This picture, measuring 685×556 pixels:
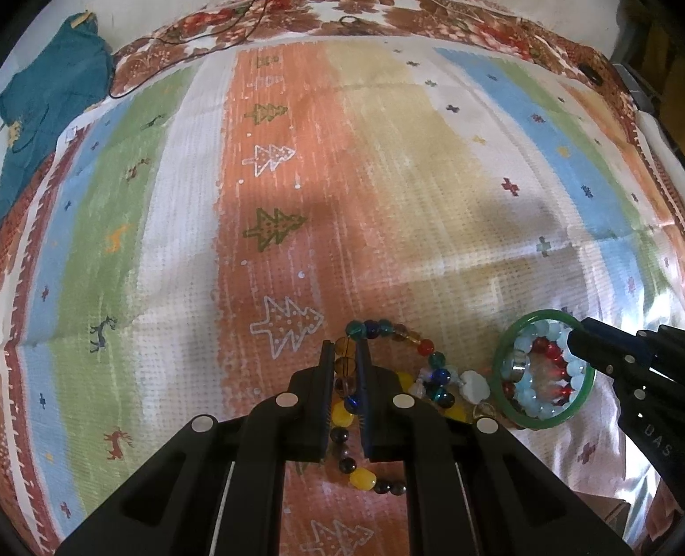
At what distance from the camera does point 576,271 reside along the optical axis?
16.2 centimetres

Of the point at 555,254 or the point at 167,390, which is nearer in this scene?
the point at 167,390

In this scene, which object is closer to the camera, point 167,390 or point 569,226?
point 167,390

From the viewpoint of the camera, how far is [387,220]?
0.18 m

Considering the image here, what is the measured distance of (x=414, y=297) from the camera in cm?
15.8

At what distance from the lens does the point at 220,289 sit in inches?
6.19

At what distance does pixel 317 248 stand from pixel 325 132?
4.51 inches

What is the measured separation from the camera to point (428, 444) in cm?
5.6

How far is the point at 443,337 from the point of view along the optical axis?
0.15 meters

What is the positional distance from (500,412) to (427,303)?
0.278ft

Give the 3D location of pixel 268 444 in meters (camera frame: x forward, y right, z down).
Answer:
(0.056, -0.018, 0.041)

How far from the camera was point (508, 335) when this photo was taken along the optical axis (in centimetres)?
13.7

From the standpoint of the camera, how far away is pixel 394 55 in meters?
0.29

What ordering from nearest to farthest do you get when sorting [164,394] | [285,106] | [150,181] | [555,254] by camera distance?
[164,394], [555,254], [150,181], [285,106]

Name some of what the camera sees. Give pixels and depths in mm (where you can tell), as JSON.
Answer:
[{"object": "multicoloured bead strand", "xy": [384, 330]}, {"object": "striped woven bedspread", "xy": [384, 191], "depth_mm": 187}, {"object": "teal garment", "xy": [43, 107]}]

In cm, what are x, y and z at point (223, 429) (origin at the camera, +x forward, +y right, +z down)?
(6.4, -3.4, 4.3)

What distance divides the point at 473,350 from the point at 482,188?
128 mm

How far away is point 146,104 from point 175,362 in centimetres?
36.7
